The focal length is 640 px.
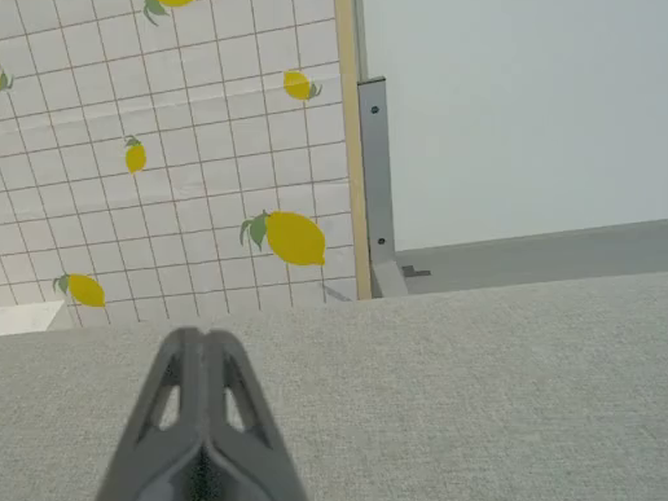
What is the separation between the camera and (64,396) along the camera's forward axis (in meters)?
0.33

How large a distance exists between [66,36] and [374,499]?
0.74 meters

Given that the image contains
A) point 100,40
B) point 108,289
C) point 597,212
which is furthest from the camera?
point 597,212

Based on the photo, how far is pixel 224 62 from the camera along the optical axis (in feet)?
2.67

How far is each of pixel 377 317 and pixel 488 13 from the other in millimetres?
717

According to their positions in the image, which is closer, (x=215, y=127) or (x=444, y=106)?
(x=215, y=127)

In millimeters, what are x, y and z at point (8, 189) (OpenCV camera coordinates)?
(-469, -92, 860)

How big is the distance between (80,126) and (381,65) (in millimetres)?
452

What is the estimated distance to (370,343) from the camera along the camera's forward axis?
1.226 feet

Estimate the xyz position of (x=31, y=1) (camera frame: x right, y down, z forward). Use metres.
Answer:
(-0.379, -0.321, 0.764)

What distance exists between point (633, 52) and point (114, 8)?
28.56 inches

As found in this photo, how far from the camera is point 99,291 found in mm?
937

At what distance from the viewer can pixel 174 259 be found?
0.92 meters

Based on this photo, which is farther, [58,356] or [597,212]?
[597,212]

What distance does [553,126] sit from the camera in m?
1.06

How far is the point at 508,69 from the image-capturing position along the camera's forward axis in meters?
1.02

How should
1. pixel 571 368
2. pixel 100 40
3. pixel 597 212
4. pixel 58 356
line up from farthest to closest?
pixel 597 212
pixel 100 40
pixel 58 356
pixel 571 368

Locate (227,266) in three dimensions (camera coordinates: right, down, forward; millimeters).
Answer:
(-154, 22, 930)

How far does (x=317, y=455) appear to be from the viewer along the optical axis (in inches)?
11.12

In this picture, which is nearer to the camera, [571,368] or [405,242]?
[571,368]

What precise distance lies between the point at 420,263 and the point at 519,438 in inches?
33.88

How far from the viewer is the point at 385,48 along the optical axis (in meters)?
0.99

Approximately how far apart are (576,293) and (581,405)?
0.403 feet
